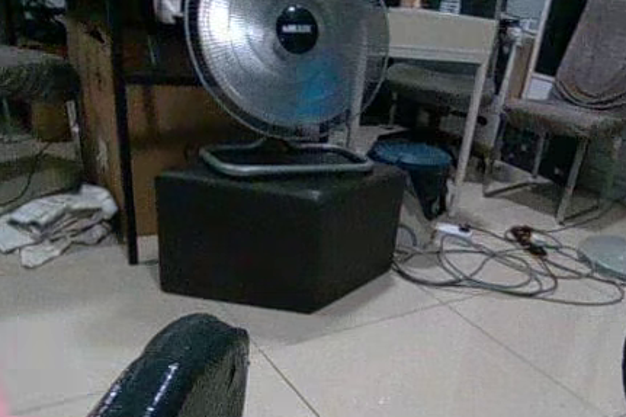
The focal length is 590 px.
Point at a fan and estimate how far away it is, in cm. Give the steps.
Location: (288, 26)
Edge pixels: (195, 63), (385, 63)
Size in pixels = 385 − 195 = 190 px
Physical size ≈ 40.6 cm
Distance from the camera = focal length × physical size / size in pixels = 590 × 40.6 / 190 = 126.1 cm
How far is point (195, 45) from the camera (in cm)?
119.0
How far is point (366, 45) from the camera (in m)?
1.294
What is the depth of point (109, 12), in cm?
121.8
